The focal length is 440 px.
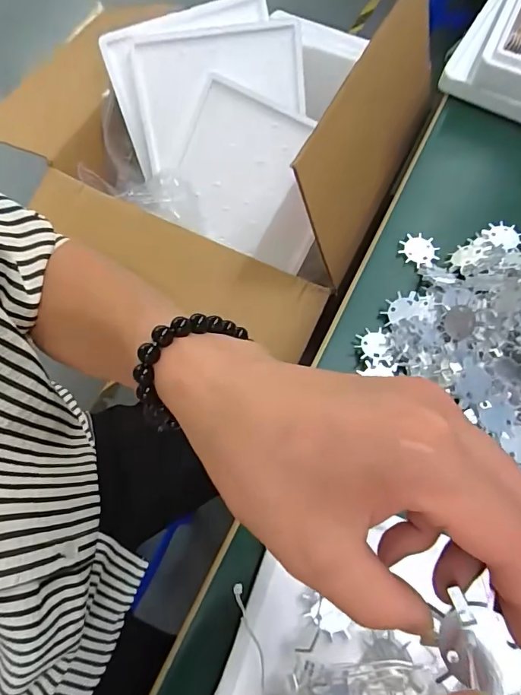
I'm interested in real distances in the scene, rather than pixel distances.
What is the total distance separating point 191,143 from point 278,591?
0.65 meters

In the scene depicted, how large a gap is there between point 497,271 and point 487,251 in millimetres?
32

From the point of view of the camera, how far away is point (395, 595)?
0.502ft

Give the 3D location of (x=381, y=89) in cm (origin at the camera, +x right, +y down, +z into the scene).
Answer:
(16.0, -34.1, 57.8)

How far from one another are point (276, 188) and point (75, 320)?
48.9 centimetres

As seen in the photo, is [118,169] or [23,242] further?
[118,169]

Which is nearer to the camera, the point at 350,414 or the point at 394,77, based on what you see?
the point at 350,414

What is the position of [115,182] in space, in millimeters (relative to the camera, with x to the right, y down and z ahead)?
(-257, -292, 774)

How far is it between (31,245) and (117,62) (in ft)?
1.79

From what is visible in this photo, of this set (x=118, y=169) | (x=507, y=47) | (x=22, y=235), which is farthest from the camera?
(x=118, y=169)

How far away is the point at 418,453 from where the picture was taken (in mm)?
131

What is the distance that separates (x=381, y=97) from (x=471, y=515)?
1.998 feet

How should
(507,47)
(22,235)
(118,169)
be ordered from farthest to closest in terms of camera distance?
(118,169) → (507,47) → (22,235)

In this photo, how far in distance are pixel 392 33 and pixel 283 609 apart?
600 mm

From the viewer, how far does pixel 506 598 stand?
5.45 inches

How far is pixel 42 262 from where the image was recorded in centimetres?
28.4

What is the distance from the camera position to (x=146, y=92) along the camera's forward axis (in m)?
0.70

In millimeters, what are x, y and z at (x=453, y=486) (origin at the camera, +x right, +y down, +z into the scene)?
(57, 41, 130)

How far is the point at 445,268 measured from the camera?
1.403 ft

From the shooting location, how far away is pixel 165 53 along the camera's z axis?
26.20 inches

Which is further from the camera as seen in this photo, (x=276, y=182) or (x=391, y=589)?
(x=276, y=182)

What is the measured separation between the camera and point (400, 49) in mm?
529

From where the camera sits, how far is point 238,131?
0.67 meters
